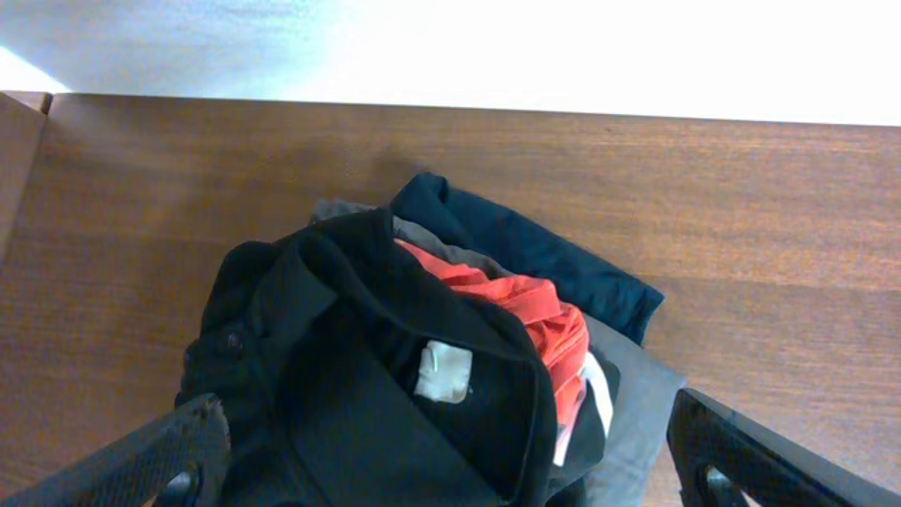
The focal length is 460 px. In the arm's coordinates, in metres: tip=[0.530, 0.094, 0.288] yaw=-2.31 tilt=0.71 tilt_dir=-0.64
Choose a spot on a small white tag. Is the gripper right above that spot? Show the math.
Small white tag: pixel (445, 364)
Where the gripper would land: (470, 388)
Offset right in the image ≈ -0.012 m
Offset up in the image ≈ 0.012 m
Image right, in the arm's axes = (cos(yaw), sin(yaw)) = (cos(-2.31), sin(-2.31)) = (-0.674, -0.739)
Image up, in the arm's axes = (-sin(yaw), cos(yaw)) = (0.739, -0.674)
Move = offset right × image right + offset up × image up = -0.012 × (-0.674, -0.739) + 0.012 × (0.739, -0.674) = (0.017, 0.001) m
Goal = tip + move = (0.530, 0.094) + (0.017, 0.001) = (0.547, 0.095) m
Distance to move = √(0.017² + 0.001²) = 0.017 m
Lined up (within 0.02 m)? 0.017 < 0.02, so yes
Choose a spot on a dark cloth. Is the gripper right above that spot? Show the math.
Dark cloth: pixel (473, 224)
Where the gripper would land: (470, 388)
Offset right in the image ≈ -0.003 m
Offset up in the image ≈ 0.129 m
Image right, in the arm's axes = (cos(yaw), sin(yaw)) = (cos(-2.31), sin(-2.31)) = (-0.674, -0.739)
Image up, in the arm's axes = (-sin(yaw), cos(yaw)) = (0.739, -0.674)
Move = offset right × image right + offset up × image up = -0.003 × (-0.674, -0.739) + 0.129 × (0.739, -0.674) = (0.097, -0.085) m
Goal = tip + move = (0.530, 0.094) + (0.097, -0.085) = (0.627, 0.009) m
Distance to move = √(0.097² + (-0.085)²) = 0.129 m
Lined up (within 0.02 m)? 0.129 ≥ 0.02, so no
